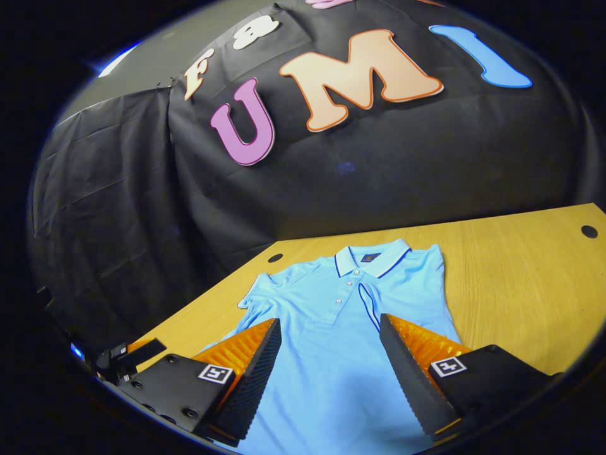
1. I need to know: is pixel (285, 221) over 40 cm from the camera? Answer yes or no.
Yes
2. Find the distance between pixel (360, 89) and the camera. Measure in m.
0.357 m from the camera.
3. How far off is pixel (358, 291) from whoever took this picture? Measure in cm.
Its depth is about 31.8 cm.
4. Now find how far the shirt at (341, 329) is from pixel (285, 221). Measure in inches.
About 19.2 in, straight-line.
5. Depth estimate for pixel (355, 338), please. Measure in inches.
Pixel (355, 338) sits about 8.8 in away.
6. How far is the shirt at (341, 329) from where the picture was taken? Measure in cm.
25.0 cm or so.
